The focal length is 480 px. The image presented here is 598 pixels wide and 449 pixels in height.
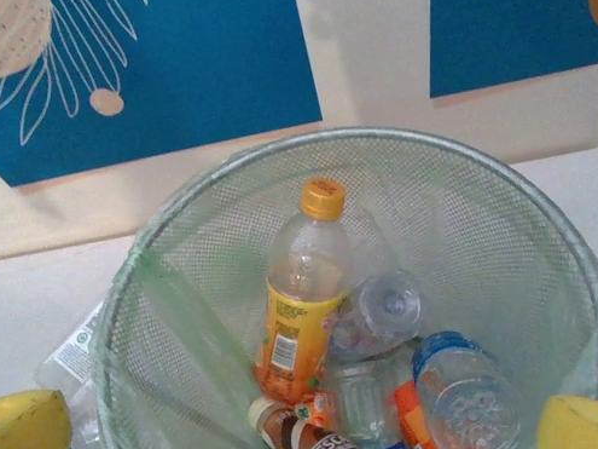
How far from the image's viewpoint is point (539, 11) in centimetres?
47.0

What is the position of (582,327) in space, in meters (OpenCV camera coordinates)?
(0.130, 0.047, 0.214)

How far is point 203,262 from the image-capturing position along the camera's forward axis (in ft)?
1.119

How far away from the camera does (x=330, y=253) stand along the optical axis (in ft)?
1.123

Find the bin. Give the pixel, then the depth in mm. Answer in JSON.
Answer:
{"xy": [359, 137], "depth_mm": 319}

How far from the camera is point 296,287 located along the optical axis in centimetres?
34.5

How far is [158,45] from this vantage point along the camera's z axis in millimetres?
476

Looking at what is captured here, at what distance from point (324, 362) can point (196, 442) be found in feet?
0.481

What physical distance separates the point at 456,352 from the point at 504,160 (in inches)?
14.16

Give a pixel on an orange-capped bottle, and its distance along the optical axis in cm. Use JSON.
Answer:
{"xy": [301, 294], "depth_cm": 34.6}

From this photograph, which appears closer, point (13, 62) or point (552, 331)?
point (552, 331)

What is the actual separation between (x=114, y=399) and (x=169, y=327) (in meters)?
0.079

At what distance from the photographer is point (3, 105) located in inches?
20.47

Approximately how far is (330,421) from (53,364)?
0.329 meters

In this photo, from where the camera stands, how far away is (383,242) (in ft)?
1.235

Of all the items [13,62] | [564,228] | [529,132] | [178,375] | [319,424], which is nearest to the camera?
[564,228]

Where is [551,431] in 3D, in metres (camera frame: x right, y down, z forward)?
(0.048, 0.039, 0.089)

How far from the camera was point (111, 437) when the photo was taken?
223 mm

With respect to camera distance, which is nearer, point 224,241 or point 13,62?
point 224,241
